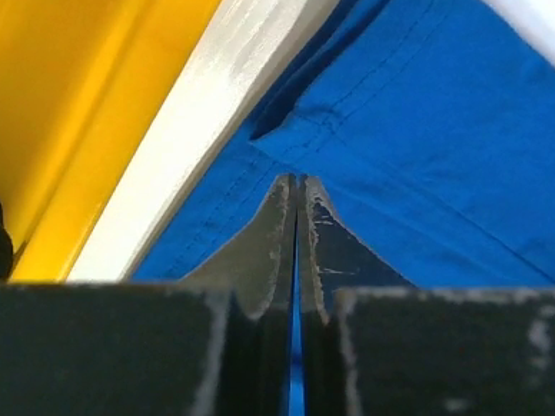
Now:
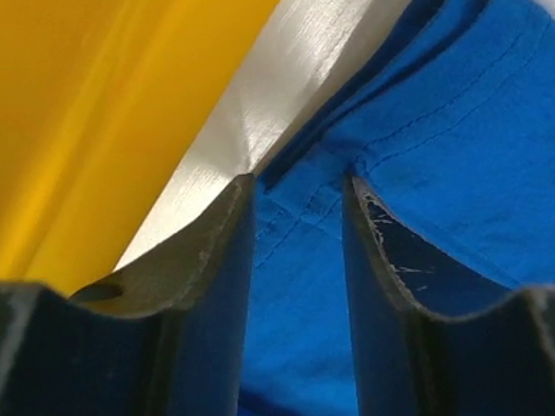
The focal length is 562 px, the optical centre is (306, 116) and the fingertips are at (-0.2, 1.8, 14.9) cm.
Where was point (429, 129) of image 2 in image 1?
[378, 82]
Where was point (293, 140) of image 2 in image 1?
[271, 90]
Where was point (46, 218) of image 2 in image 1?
[74, 152]
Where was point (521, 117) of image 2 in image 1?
[446, 67]
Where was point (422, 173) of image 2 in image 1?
[377, 122]
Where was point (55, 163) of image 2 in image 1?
[81, 107]
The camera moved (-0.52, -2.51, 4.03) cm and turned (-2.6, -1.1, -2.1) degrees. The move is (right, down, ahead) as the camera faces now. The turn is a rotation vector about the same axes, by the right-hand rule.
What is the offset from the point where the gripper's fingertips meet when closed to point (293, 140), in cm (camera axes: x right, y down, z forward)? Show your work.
Same point in image 1: (271, 90)
Lens distortion: small
With the camera's turn undone = (271, 90) rotated by (2.6, 1.1, 2.1) degrees = (283, 63)
Disparity in y = 63 - 140 = -77 px
Pixels from centre = 63 - 116 = -53 px
Depth = (focal length * move down - pixels from centre * move ahead) / disparity = (562 * (-2.51) - (-53) * 4.03) / (-77) = (-1410.62 - (-213.59)) / (-77) = -1197.03 / (-77) = 15.5 cm
Right of the camera = (x - centre x) * depth / focal length = (293 - 306) * 15.5 / 562 = -0.4 cm
Down from the camera = (y - centre y) * depth / focal length = (140 - 116) * 15.5 / 562 = 0.7 cm
From the fingertips = (right, down, depth) - fingertips = (-0.4, 0.7, 15.5) - (-0.2, 1.8, 14.9) = (-0.2, -1.1, 0.6) cm
Would the fingertips close on that exact spot? maybe
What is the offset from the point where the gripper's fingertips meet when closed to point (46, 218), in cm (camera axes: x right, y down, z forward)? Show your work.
Same point in image 1: (74, 152)
Lens distortion: small
With the camera's turn undone = (74, 152) rotated by (2.6, 1.1, 2.1) degrees = (86, 118)
Disparity in y = 118 - 218 = -100 px
Pixels from centre = 118 - 116 = 2 px
Depth = (focal length * move down - pixels from centre * move ahead) / disparity = (562 * (-2.51) - 2 * 4.03) / (-100) = (-1410.62 - 8.06) / (-100) = -1418.68 / (-100) = 14.2 cm
Right of the camera = (x - centre x) * depth / focal length = (46 - 306) * 14.2 / 562 = -6.6 cm
Down from the camera = (y - centre y) * depth / focal length = (218 - 116) * 14.2 / 562 = 2.6 cm
From the fingertips = (right, down, depth) - fingertips = (-6.6, 2.6, 14.2) - (-0.2, 1.8, 14.9) = (-6.4, 0.8, -0.7) cm
Would the fingertips close on that exact spot? no
